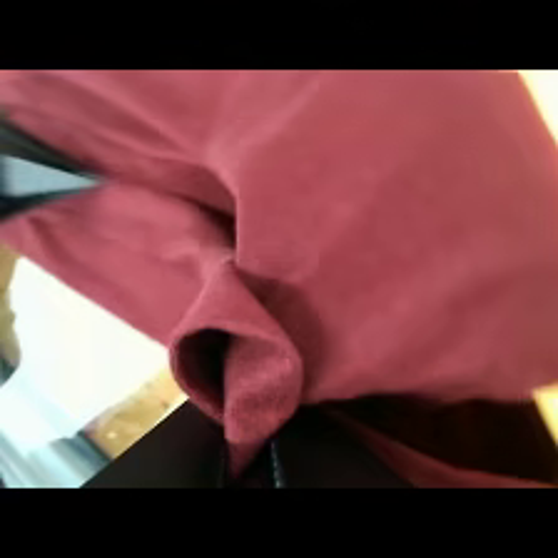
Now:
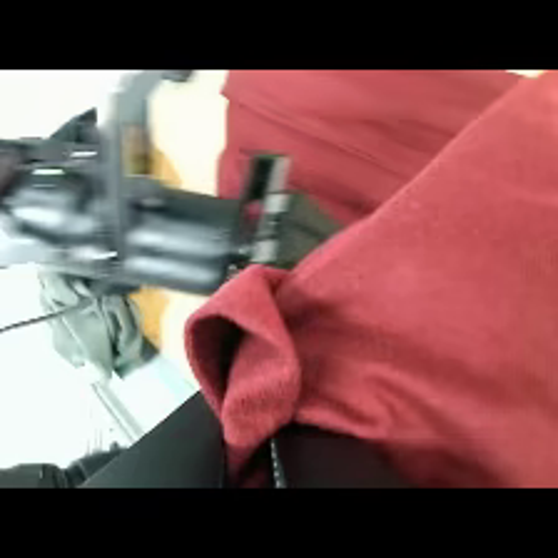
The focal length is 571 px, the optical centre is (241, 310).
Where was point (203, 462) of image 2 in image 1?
on the gripper
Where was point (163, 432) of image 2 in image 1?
on the gripper
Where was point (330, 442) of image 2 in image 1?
on the gripper
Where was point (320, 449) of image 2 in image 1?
on the gripper
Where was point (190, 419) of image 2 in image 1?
on the gripper
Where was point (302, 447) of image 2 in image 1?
on the gripper
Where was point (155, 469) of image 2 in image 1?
on the gripper
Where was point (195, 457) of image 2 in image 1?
on the gripper
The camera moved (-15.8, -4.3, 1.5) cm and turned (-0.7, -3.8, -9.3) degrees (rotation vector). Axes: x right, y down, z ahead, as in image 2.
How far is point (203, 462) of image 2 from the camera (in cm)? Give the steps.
In image 1: it moves with the camera, so can't triangulate
Estimated depth ≈ 13.2 cm
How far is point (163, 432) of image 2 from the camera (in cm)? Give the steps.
In image 1: it moves with the camera, so can't triangulate
Estimated depth ≈ 14.5 cm
